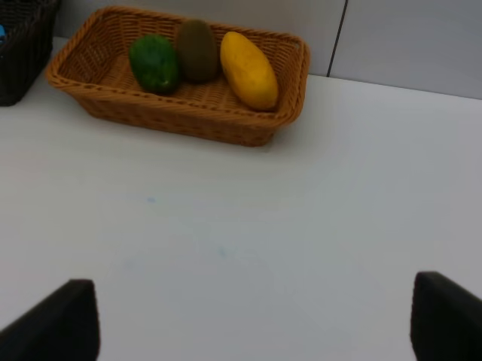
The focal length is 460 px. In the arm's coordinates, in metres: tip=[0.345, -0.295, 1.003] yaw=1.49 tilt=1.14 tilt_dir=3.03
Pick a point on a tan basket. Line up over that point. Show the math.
Tan basket: at (181, 121)
Going straight down, the gripper lands: below the picture
Error right in the picture ≈ -0.044 m
Error up in the picture ≈ 0.360 m
Picture right, in the arm's axes = (cos(yaw), sin(yaw)) = (cos(1.49), sin(1.49)) = (0.081, 0.997)
Picture up, in the arm's axes = (-sin(yaw), cos(yaw)) = (-0.997, 0.081)
Move = error right × picture right + error up × picture up = -0.044 × (0.081, 0.997) + 0.360 × (-0.997, 0.081) = (-0.362, -0.015) m
New position = tip + move = (0.345, -0.295) + (-0.362, -0.015) = (-0.017, -0.310) m
Length of the move = √((-0.362)² + (-0.015)²) = 0.362 m
Lined up before moving (within 0.02 m)? 0.362 ≥ 0.02, so no
